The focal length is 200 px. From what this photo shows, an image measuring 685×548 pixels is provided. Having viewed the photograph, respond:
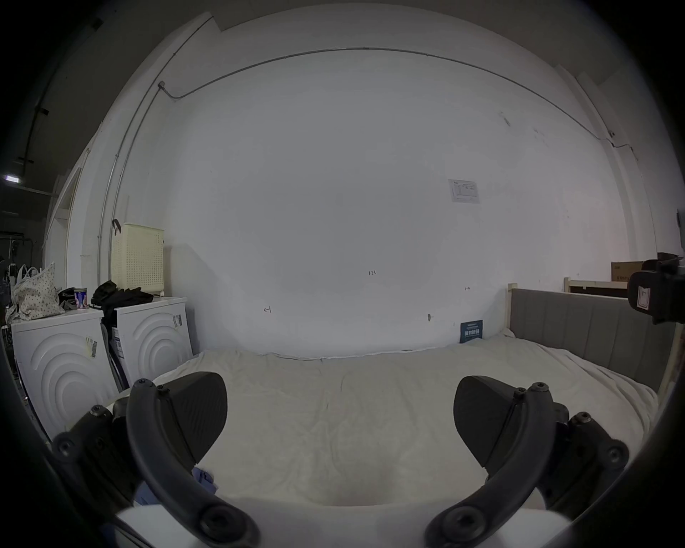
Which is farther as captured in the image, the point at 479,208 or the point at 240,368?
the point at 479,208

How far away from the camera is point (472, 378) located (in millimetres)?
67

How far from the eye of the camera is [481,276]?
1.113m

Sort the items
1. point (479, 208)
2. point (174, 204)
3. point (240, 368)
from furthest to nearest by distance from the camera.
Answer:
point (174, 204)
point (479, 208)
point (240, 368)

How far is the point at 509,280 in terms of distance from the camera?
1.100 meters

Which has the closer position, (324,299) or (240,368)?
(240,368)

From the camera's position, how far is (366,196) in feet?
3.773

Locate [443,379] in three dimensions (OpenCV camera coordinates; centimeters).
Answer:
(41.1, 42.5, 69.5)

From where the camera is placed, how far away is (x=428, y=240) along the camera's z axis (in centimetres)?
113.3

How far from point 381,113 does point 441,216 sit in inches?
33.81

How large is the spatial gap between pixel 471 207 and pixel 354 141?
0.880 m

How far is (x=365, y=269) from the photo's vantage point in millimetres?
1150

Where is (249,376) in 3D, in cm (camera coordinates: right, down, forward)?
(-42.4, 45.8, 78.6)

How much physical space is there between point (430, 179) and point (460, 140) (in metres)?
0.480

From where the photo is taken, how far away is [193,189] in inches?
47.74

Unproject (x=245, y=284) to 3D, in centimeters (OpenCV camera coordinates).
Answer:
(-60.9, 6.1, 118.6)

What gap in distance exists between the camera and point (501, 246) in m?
1.105

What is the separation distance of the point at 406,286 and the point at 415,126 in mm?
1124

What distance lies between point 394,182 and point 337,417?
122.6 cm

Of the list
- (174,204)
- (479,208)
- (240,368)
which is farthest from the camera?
(174,204)

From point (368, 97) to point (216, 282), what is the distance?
1.729 meters

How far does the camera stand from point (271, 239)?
1178 mm
